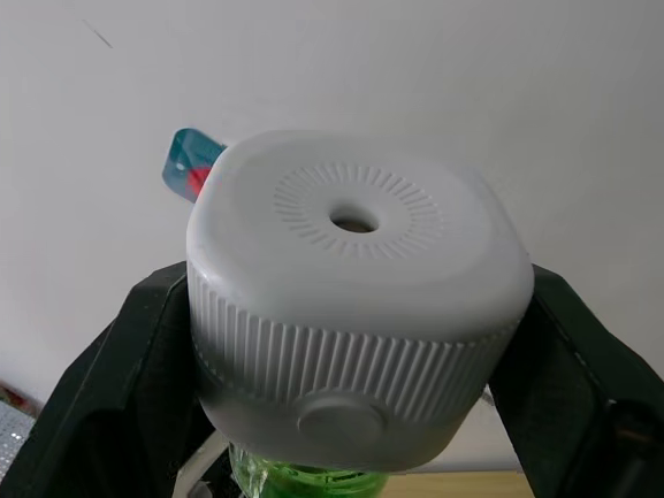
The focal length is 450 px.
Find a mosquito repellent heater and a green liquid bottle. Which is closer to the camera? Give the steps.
Mosquito repellent heater: at (360, 276), depth ≈ 6.4 cm
Green liquid bottle: at (268, 480), depth ≈ 9.7 cm
Comparison: 6.4 < 9.7
Answer: mosquito repellent heater
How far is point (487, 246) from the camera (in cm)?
7.0
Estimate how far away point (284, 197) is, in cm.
7.7
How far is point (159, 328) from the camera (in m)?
0.069
